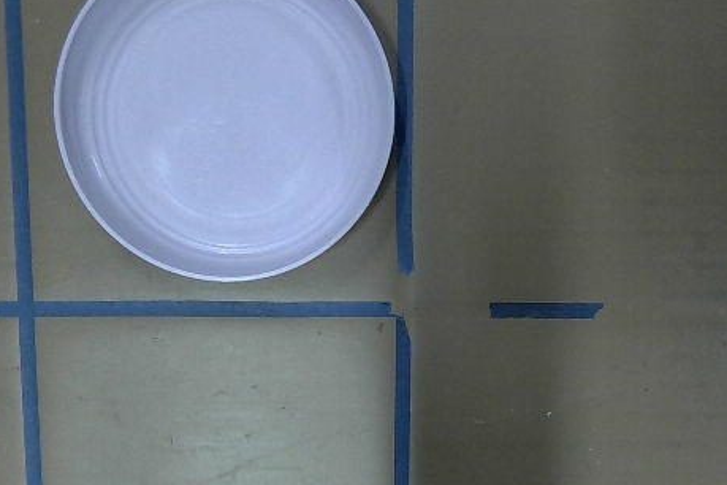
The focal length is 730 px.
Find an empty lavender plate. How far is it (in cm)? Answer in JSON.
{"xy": [225, 106], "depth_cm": 45.5}
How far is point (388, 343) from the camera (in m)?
0.478
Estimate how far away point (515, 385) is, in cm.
48.3
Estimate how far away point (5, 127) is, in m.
0.455
